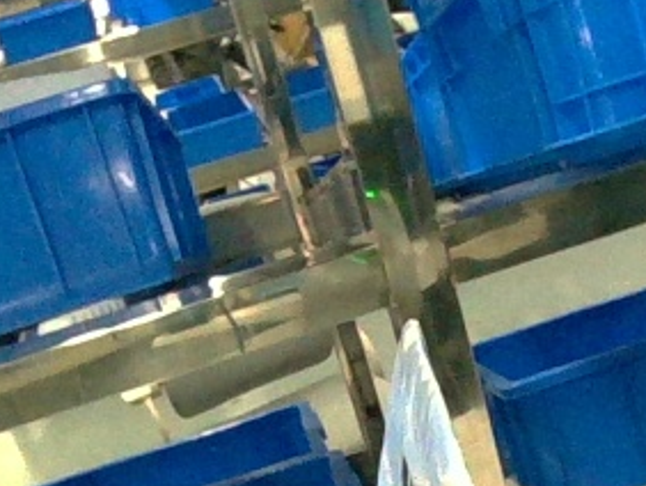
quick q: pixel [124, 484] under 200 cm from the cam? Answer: Yes.
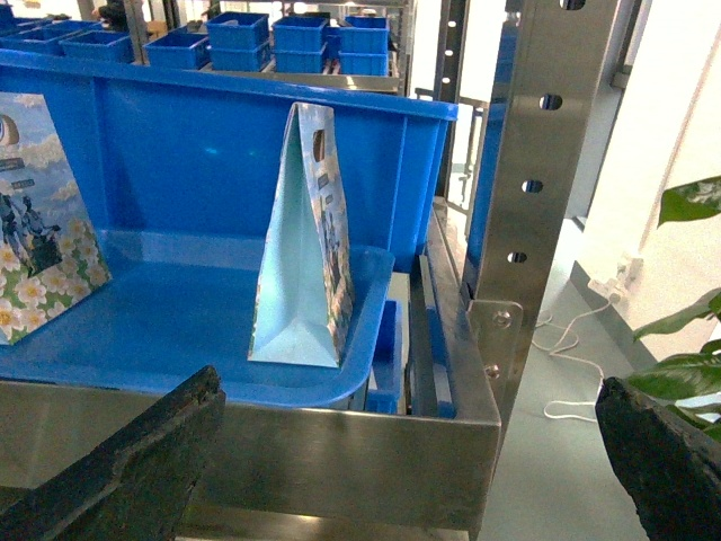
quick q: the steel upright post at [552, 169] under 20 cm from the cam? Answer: No.
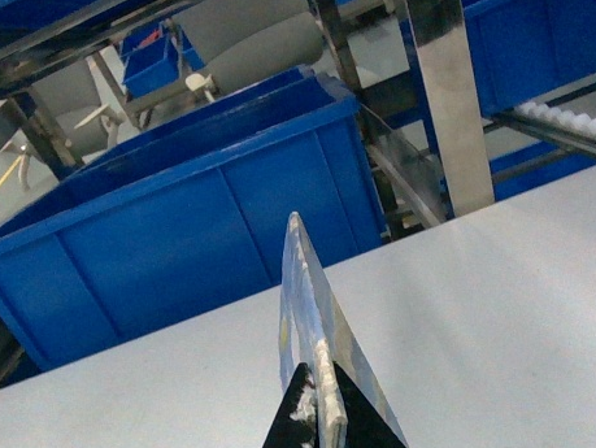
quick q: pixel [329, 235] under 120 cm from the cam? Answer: Yes.
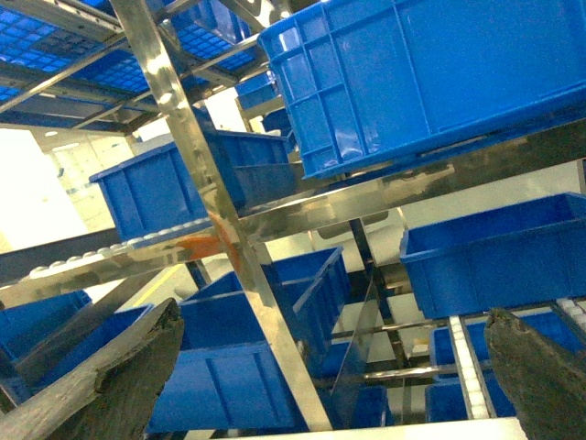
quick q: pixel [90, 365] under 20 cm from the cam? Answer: Yes.
